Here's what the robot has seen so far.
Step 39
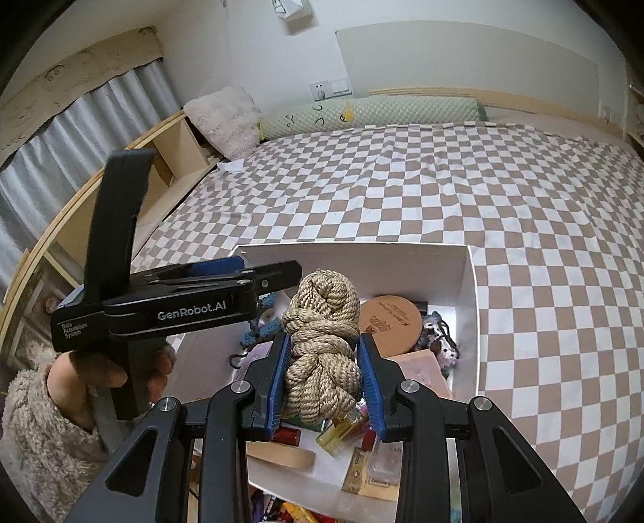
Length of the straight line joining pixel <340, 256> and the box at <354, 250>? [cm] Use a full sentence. The vector from pixel <340, 256> to the box at <354, 250> has a length of 2.3 centimeters.
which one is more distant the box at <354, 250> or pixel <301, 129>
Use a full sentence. Comparing pixel <301, 129> and the box at <354, 250>, the more distant object is pixel <301, 129>.
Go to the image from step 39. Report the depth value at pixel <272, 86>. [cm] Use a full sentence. Pixel <272, 86> is at a depth of 84.9 centimeters.
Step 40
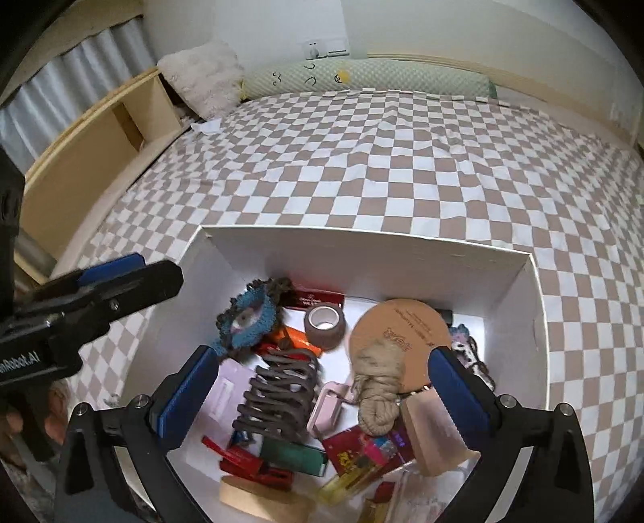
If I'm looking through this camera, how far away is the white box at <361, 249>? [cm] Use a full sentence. The camera's distance to the white box at <361, 249> comes out to 19.9 centimeters.
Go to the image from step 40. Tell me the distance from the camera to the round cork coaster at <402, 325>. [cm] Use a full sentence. From where the picture was taken, the round cork coaster at <402, 325> is about 22.8 centimeters away.
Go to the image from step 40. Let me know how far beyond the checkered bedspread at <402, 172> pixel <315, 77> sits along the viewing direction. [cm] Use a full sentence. The depth of pixel <315, 77> minus the depth of the checkered bedspread at <402, 172> comes out to 26.6 centimeters.
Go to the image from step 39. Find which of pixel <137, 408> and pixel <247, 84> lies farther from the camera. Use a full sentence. In terms of distance to the camera, between pixel <137, 408> and pixel <247, 84> the larger belongs to pixel <247, 84>.
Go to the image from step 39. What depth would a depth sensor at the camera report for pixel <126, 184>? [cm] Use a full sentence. Pixel <126, 184> has a depth from the camera of 9.0 centimeters.
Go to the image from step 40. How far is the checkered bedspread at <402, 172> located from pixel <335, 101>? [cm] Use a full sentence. Measured in 3D, the distance from the checkered bedspread at <402, 172> to pixel <335, 101> is 41.7 centimeters.
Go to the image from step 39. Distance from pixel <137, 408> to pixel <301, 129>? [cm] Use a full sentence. A straight line from pixel <301, 129> to pixel <137, 408> would be 100.2 centimeters long.
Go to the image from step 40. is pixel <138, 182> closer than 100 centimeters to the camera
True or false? true
